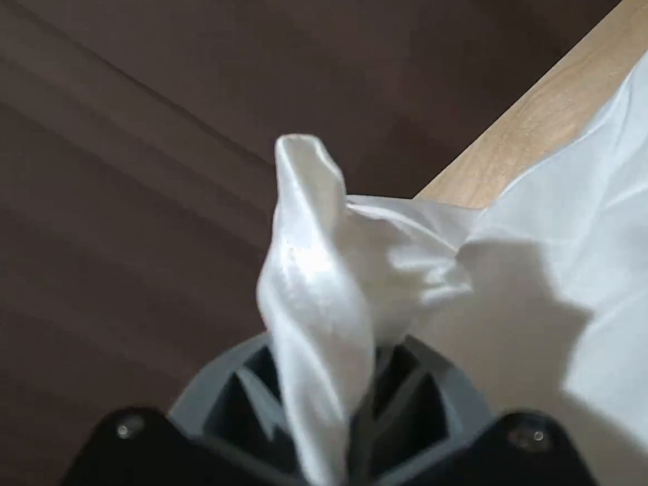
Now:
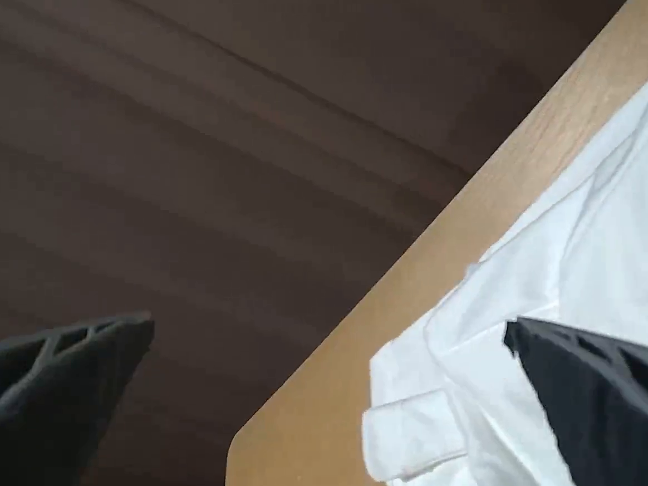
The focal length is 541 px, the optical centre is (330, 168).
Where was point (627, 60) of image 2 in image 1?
[485, 178]
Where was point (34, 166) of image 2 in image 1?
out of view
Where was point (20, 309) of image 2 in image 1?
out of view
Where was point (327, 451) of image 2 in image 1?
out of view
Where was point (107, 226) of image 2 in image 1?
out of view
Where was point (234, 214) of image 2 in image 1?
[112, 240]
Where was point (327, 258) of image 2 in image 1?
[206, 292]
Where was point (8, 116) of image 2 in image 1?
out of view
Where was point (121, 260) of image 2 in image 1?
out of view
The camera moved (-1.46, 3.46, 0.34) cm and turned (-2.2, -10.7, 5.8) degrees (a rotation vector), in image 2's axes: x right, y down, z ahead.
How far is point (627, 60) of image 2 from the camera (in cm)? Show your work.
Match in image 1: (485, 178)
Lens distortion: too large to triangulate
Depth by eye ≈ 24.2 cm
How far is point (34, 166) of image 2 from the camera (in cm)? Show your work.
Match in image 1: out of view, so can't triangulate
Depth by eye ≈ 92.6 cm
